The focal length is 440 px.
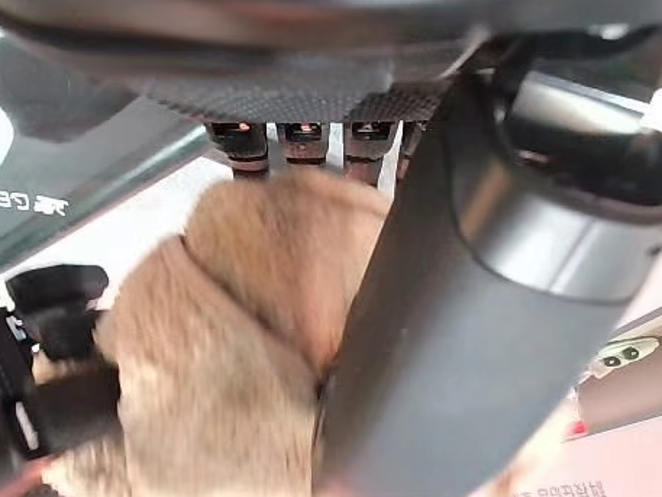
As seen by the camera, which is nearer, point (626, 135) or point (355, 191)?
point (626, 135)

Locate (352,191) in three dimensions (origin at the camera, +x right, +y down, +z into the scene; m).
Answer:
(0.007, -0.016, 0.131)

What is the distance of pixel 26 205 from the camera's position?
464 mm

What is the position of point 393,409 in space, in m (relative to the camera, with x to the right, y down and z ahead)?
(0.012, 0.032, 0.088)

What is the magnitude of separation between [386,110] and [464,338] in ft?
0.14

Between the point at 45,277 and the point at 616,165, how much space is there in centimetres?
17.8

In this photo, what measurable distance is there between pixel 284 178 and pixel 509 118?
8.3cm

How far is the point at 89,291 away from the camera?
166mm

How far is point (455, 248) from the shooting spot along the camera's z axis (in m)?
0.07

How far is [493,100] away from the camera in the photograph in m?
0.06

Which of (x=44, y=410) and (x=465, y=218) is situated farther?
(x=44, y=410)

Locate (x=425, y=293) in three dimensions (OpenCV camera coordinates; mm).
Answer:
(16, 8, 73)

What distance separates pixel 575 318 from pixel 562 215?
0.02 m

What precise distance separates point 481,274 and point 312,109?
0.130 ft

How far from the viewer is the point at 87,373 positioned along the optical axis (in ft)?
0.44

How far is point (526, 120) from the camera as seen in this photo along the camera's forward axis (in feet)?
0.20

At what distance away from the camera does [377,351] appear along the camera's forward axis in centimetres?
8.6

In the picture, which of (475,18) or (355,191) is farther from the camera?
(355,191)

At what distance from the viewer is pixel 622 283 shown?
6.2 centimetres

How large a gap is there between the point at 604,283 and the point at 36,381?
0.489 ft

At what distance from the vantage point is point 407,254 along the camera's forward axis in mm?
75
